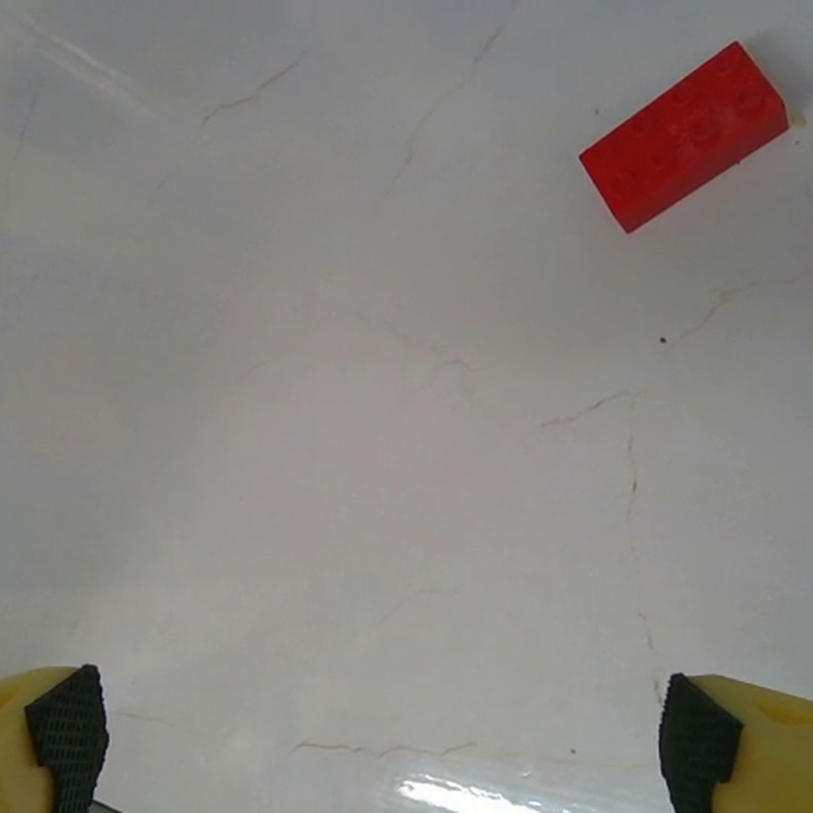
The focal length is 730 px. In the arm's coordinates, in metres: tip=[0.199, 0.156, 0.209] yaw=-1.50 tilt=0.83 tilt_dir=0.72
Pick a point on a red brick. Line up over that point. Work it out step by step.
Red brick: pixel (687, 134)
Going straight down, the gripper lands at: (690, 616)
Error right in the image ~ 0.014 m
Error up in the image ~ 0.168 m
Image right, in the arm's axes = (cos(yaw), sin(yaw)) = (cos(-1.50), sin(-1.50)) = (0.071, -0.997)
Image up, in the arm's axes = (-sin(yaw), cos(yaw)) = (0.997, 0.071)
Move = error right * image right + error up * image up = 0.014 * (0.071, -0.997) + 0.168 * (0.997, 0.071) = (0.168, -0.002) m
Target = tip + move = (0.199, 0.156) + (0.168, -0.002) = (0.367, 0.154) m
Distance to move = sqrt(0.168**2 + (-0.002)**2) = 0.168 m
Lined up already (within 0.02 m)? 0.168 >= 0.02, so no
